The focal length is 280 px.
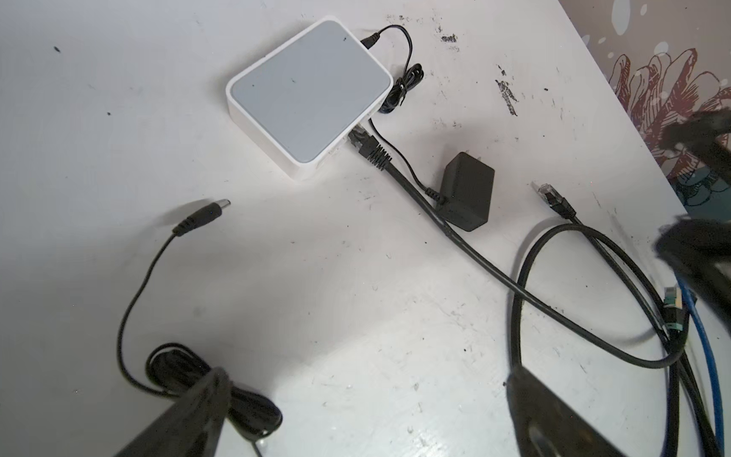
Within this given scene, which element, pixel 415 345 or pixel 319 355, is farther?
pixel 415 345

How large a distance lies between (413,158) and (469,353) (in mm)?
148

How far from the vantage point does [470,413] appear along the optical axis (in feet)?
0.64

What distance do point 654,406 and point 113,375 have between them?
41.9 centimetres

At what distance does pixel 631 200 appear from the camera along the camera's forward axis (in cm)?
37.5

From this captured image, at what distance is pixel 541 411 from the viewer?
7.9 centimetres

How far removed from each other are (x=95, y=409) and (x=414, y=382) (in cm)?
16.0

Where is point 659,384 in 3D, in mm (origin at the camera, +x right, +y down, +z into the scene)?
(287, 142, 284)

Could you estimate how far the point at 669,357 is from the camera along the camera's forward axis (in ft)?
0.92

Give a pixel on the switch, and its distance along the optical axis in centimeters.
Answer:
[310, 89], 18.7 centimeters

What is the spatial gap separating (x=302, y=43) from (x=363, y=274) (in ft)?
0.51

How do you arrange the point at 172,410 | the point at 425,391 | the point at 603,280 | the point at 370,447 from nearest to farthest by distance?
the point at 172,410 < the point at 370,447 < the point at 425,391 < the point at 603,280

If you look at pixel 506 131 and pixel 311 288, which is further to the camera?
pixel 506 131

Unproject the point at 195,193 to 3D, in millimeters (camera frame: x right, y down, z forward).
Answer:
(-99, -19, 167)

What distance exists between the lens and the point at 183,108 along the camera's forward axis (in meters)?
0.18

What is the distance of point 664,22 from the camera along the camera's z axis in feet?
1.45

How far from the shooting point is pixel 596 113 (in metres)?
0.41

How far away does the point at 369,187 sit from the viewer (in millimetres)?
216

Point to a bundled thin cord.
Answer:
[168,365]
